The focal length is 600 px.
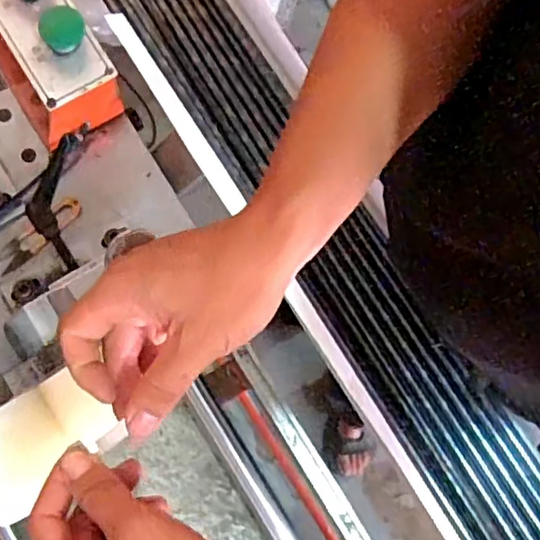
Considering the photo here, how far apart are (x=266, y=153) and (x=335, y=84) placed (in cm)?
28.3

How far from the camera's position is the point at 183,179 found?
750 millimetres

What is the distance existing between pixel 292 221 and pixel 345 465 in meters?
1.25

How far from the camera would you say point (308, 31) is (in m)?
1.56

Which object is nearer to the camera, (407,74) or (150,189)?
(407,74)

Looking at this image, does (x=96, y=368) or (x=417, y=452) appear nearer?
(x=96, y=368)

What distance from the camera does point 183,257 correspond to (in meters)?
0.30

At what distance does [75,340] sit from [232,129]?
0.37 m

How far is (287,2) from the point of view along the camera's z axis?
1550mm

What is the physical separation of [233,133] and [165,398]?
1.250ft

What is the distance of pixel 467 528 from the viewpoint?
628mm

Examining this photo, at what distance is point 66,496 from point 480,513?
0.46 metres

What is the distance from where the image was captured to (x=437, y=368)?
64.1 centimetres

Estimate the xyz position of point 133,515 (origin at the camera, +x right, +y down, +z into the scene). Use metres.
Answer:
(-0.067, 0.121, 0.286)

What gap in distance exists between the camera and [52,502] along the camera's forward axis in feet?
1.03

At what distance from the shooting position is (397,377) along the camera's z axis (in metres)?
0.63

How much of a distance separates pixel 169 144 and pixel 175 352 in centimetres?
49.3

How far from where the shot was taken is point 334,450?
1.46 meters

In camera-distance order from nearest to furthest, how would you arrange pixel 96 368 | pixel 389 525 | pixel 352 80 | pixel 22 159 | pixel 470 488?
1. pixel 96 368
2. pixel 352 80
3. pixel 22 159
4. pixel 470 488
5. pixel 389 525

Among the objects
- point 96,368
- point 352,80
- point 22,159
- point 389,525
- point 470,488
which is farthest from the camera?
point 389,525

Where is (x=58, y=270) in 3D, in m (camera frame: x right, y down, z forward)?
(-0.212, 0.000, 0.570)

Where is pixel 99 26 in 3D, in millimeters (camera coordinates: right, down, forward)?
(-421, -598, 1416)
